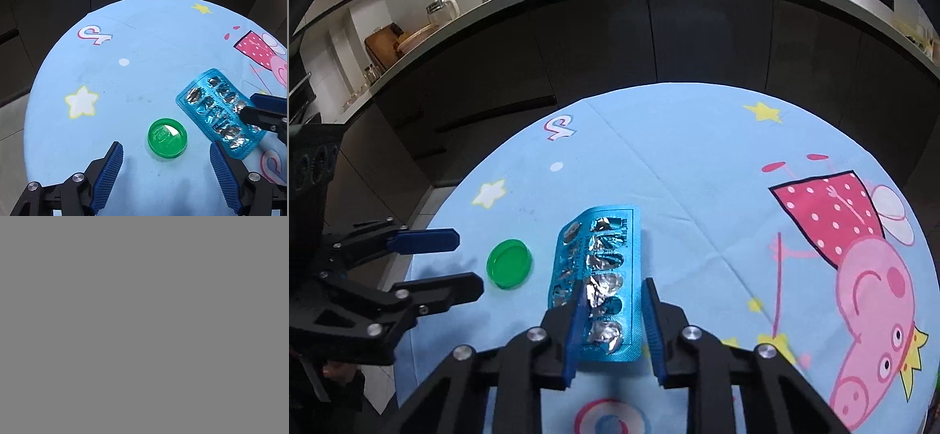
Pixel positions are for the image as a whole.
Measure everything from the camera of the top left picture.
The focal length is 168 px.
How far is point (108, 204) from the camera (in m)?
0.114
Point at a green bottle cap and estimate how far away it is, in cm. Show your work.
Pixel: (167, 137)
Edge pixels: (147, 138), (187, 138)
Span in the image = 187 - 147 = 40 px
Real span ≈ 3.8 cm
Depth = focal length × real span / span in the image = 168 × 3.8 / 40 = 16.0 cm
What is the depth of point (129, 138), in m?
0.150
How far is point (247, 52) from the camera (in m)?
0.279
